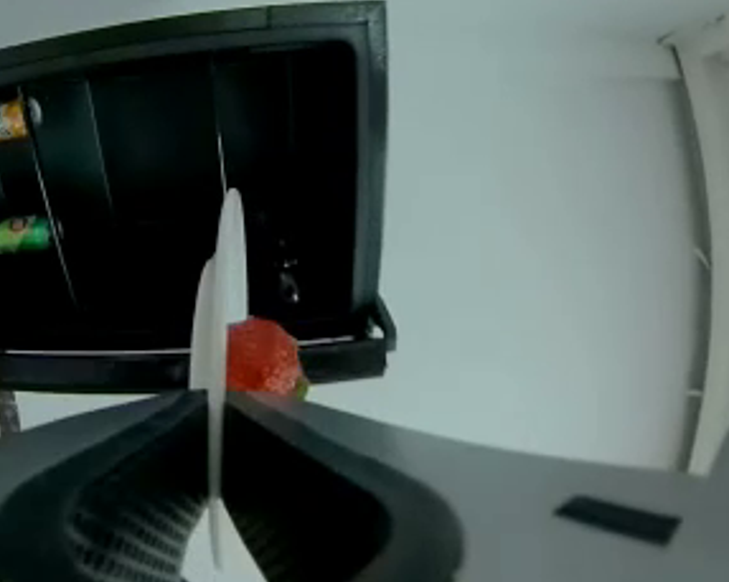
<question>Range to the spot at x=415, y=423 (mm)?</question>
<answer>Roughly 1165 mm.</answer>
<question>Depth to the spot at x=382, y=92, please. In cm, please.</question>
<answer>It's about 35.6 cm away.</answer>
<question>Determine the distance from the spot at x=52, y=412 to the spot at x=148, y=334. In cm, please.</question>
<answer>Estimated: 72.0 cm.</answer>
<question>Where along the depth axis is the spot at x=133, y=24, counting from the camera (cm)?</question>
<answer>Its depth is about 24.1 cm.</answer>
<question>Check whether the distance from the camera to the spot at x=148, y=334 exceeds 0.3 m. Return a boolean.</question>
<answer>true</answer>
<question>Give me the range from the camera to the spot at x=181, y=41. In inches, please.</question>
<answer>I'd estimate 10.4 in.</answer>
